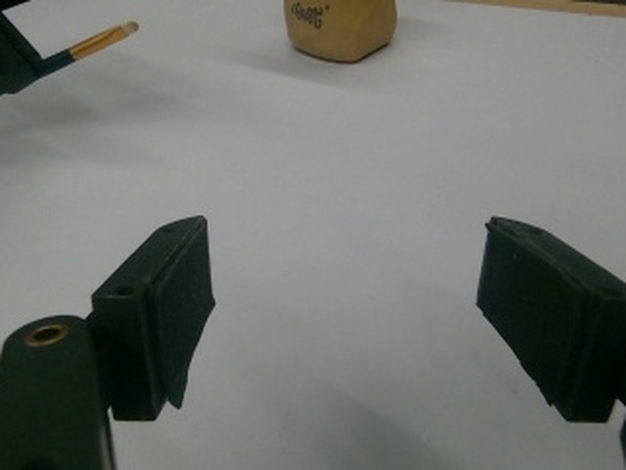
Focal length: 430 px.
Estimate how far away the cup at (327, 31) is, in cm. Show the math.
Actual span ≈ 7.8 cm
Edges: (288, 31), (394, 31)
Span in pixels = 394 - 288 = 106 px
Distance = focal length × actual span / span in pixels = 430 × 7.8 / 106 = 31.6 cm
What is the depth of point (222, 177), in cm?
23.1
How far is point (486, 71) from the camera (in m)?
0.28
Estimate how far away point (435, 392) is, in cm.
13.7
